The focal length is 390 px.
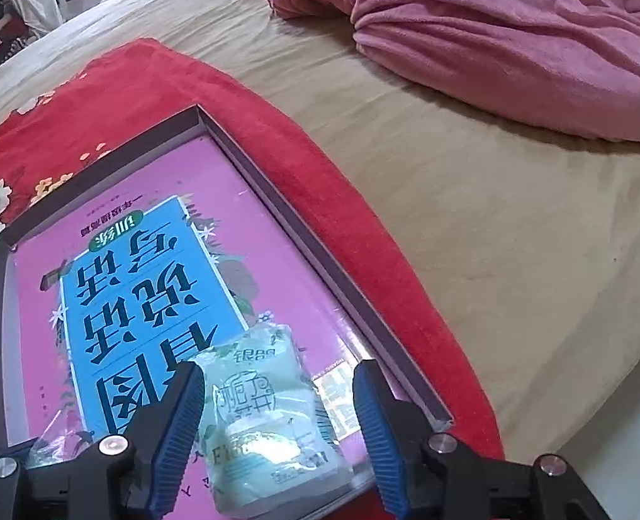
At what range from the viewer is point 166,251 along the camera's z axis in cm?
24.0

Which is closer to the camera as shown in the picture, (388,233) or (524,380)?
(524,380)

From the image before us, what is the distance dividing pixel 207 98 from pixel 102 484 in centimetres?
37.1

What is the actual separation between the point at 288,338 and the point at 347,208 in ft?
0.306

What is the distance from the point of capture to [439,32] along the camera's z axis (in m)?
0.259

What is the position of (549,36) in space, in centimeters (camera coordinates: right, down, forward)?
(18.6, -17.6, 22.9)

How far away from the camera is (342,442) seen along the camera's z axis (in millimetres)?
156

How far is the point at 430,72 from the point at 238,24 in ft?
1.328

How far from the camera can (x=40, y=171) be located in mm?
365

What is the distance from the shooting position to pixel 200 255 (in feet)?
0.762

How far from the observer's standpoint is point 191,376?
0.343 feet

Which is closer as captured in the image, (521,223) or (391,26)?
(521,223)

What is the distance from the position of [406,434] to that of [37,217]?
339mm

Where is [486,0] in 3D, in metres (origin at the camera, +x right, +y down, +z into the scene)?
(0.138, -0.206, 0.237)

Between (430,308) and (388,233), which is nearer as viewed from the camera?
(430,308)

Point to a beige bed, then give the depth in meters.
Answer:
(506, 221), 0.221 meters

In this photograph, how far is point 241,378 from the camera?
14.9cm

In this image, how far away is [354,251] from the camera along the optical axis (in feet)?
0.688
